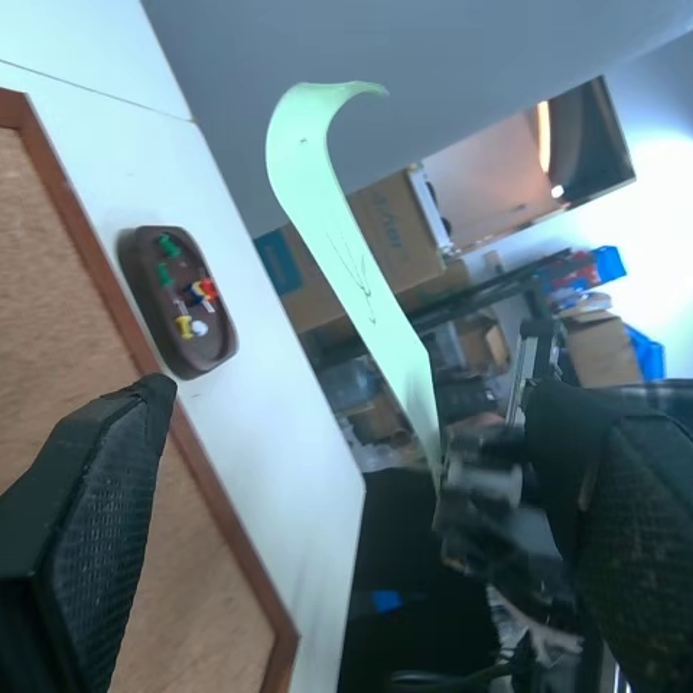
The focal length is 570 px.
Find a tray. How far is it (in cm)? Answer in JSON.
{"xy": [134, 250], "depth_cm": 30.9}
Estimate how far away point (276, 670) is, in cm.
28.0
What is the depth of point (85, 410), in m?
0.080
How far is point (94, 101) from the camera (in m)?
0.354
